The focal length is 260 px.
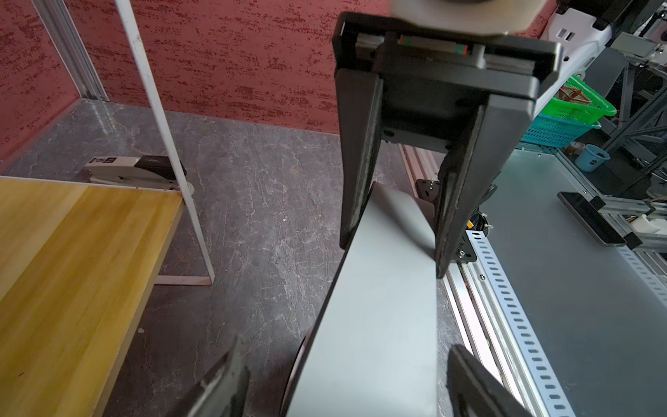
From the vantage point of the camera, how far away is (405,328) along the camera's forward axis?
9.3cm

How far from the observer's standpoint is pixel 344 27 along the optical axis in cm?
12.4

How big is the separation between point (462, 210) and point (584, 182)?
93.5cm

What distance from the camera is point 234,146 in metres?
0.571

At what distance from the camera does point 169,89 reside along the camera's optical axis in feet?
2.137

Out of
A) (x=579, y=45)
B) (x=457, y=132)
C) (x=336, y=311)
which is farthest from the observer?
(x=579, y=45)

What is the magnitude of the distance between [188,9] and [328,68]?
0.297 meters

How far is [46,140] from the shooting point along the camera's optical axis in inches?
19.31

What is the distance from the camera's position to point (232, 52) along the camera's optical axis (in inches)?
23.59

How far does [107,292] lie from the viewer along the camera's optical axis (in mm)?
192

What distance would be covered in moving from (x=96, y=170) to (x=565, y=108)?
3.600ft

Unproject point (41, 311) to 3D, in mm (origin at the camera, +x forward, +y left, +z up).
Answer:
(179, 189, -63)

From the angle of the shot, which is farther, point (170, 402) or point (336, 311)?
point (170, 402)

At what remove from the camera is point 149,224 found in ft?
0.761

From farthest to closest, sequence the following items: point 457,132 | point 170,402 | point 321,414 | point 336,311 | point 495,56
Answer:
1. point 170,402
2. point 457,132
3. point 495,56
4. point 336,311
5. point 321,414

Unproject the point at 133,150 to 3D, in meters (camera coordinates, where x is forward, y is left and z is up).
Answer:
(0.511, 0.373, 0.101)

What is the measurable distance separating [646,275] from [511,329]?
412 millimetres

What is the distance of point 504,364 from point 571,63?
388mm

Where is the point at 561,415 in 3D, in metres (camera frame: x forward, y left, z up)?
(0.330, -0.304, -0.259)

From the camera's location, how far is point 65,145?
490 mm

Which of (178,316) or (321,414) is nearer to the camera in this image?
(321,414)

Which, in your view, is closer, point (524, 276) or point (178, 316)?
point (178, 316)

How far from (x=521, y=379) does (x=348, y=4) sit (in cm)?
68.5
